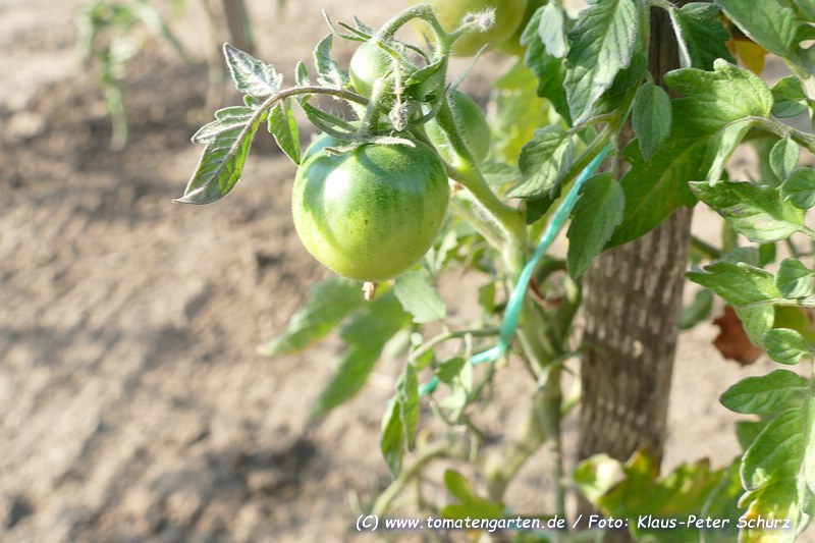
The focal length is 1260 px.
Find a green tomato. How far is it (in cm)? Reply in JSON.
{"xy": [369, 207], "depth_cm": 37.4}
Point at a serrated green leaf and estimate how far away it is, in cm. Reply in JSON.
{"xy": [362, 350], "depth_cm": 59.5}
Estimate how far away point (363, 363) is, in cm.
60.0
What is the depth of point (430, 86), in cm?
37.0
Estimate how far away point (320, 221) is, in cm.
38.0
